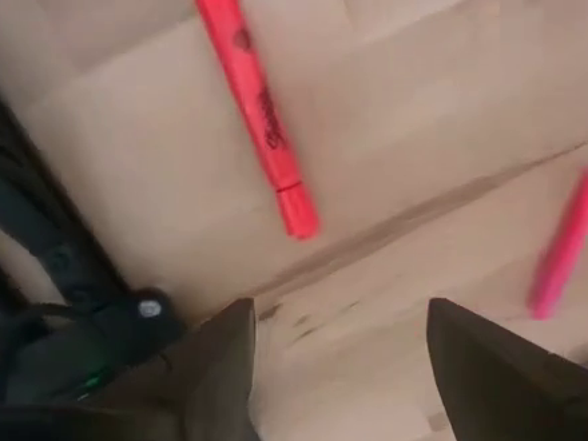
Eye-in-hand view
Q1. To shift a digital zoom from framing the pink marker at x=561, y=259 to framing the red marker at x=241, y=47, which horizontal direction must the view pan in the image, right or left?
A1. Left.

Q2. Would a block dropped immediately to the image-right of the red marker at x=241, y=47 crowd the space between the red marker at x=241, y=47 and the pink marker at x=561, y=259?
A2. Yes.

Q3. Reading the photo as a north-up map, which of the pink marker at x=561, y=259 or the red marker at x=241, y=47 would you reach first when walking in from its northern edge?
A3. The red marker.

